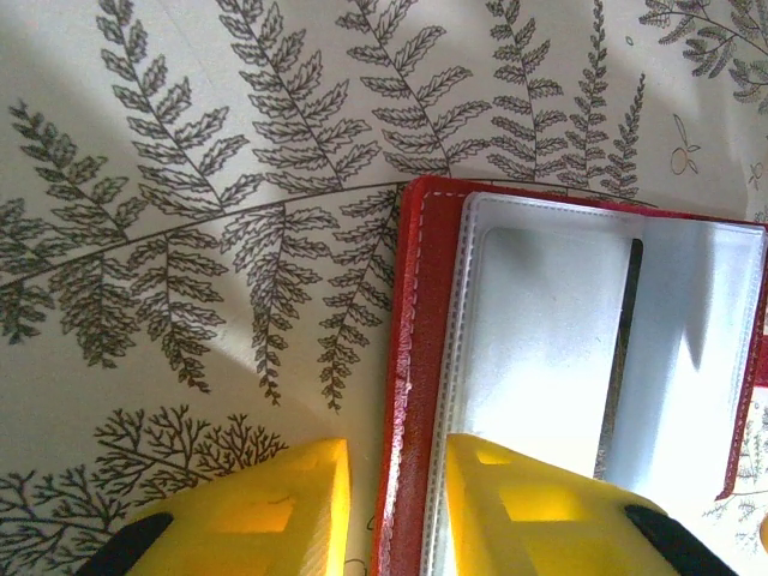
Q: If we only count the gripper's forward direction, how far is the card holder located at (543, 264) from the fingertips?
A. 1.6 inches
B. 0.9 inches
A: B. 0.9 inches
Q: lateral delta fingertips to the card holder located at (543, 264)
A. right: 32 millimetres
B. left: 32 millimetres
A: A. right: 32 millimetres
